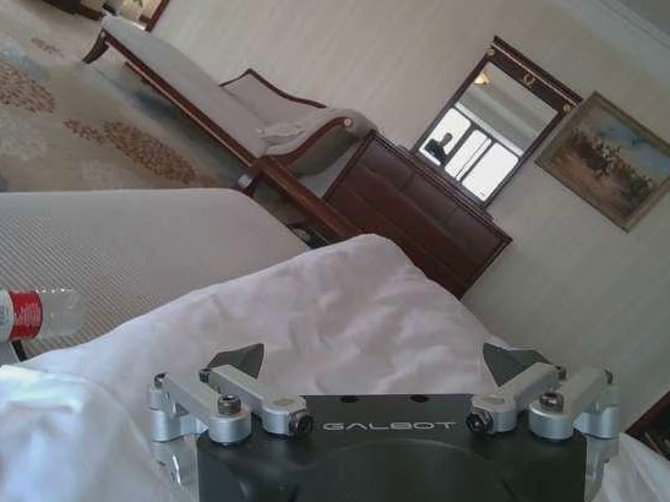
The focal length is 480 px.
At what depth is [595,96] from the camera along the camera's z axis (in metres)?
3.169

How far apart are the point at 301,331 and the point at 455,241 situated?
8.214 feet

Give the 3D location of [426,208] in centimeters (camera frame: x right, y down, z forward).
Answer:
(59.1, -27.1, 308.8)

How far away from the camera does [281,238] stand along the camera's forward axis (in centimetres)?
159.1

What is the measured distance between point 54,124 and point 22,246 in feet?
5.809

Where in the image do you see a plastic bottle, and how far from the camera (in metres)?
(15, 312), 0.587 metres

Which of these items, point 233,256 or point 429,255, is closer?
point 233,256

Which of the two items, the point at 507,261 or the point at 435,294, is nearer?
the point at 435,294

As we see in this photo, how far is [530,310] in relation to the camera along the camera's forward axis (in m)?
3.454

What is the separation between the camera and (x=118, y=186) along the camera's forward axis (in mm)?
2159

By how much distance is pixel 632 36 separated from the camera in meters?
3.074

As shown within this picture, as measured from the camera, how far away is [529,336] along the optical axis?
347.9 cm

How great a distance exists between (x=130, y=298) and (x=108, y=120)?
7.241 feet

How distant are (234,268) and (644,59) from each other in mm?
3232

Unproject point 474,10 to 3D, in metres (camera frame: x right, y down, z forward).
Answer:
(0.974, -1.681, 3.301)

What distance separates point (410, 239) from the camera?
10.289 ft

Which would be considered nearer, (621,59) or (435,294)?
(435,294)

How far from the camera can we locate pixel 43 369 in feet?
1.300
